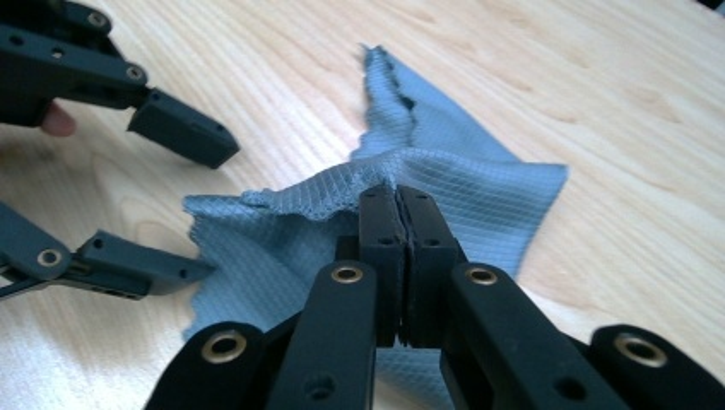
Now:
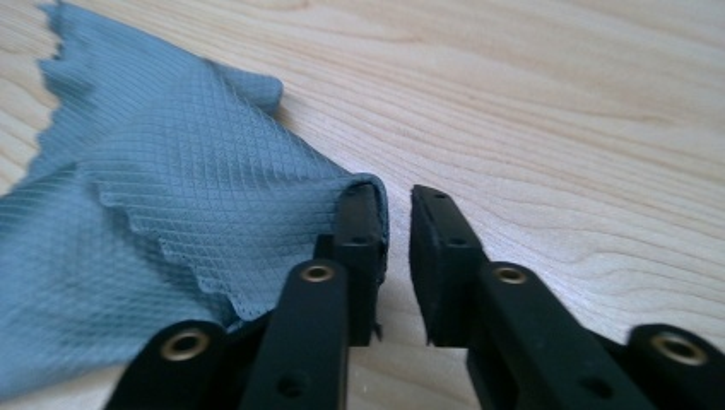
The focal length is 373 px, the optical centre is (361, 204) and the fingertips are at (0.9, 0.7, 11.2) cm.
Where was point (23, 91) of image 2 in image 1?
[333, 106]
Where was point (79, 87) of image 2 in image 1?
[392, 123]
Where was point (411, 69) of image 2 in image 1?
[667, 215]
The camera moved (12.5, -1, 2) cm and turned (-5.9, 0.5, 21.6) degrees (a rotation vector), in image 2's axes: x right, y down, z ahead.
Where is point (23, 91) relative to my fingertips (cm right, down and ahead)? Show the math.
In image 1: (333, 106)
Lens distortion: small
With the camera's turn undone = (333, 106) rotated by (5.9, -0.5, -21.6) degrees = (286, 83)
Shift in x = 286 − 23 = 263 px
Pixels from centre = 286 − 361 = -75 px
Depth = (focal length × move right − pixels from centre × move ahead) ÷ shift = (373 × 12.5 − (-75) × 2) ÷ 263 = (4662.5 − (-150)) ÷ 263 = 4812.5 ÷ 263 = 18.3 cm
Right of the camera ≈ -16.8 cm
Down from the camera ≈ -5.6 cm
From the fingertips = (right, down, depth) − fingertips = (-16.8, -5.6, 18.3) − (0.9, 0.7, 11.2) = (-17.7, -6.3, 7.1) cm
Would closing now pinch that exact spot? no
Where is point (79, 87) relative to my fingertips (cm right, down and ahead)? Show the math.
In image 1: (392, 123)
Lens distortion: small
With the camera's turn undone = (392, 123) rotated by (5.9, -0.5, -21.6) degrees = (349, 77)
Shift in x = 349 − 79 = 270 px
Pixels from centre = 349 − 361 = -12 px
Depth = (focal length × move right − pixels from centre × move ahead) ÷ shift = (373 × 12.5 − (-12) × 2) ÷ 270 = (4662.5 − (-24)) ÷ 270 = 4686.5 ÷ 270 = 17.4 cm
Right of the camera ≈ -13.4 cm
Down from the camera ≈ -5.5 cm
From the fingertips = (right, down, depth) − fingertips = (-13.4, -5.5, 17.4) − (0.9, 0.7, 11.2) = (-14.3, -6.2, 6.2) cm
Would closing now pinch that exact spot? no
